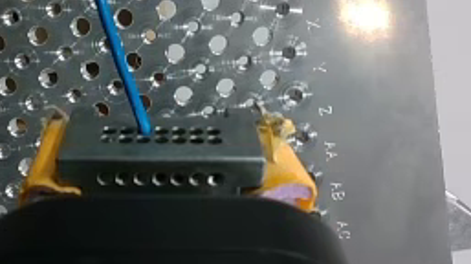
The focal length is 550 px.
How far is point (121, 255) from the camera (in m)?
0.08
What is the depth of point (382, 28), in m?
0.26
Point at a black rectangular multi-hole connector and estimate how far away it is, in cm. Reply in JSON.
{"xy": [200, 154], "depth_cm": 11.1}
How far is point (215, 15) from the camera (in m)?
0.26
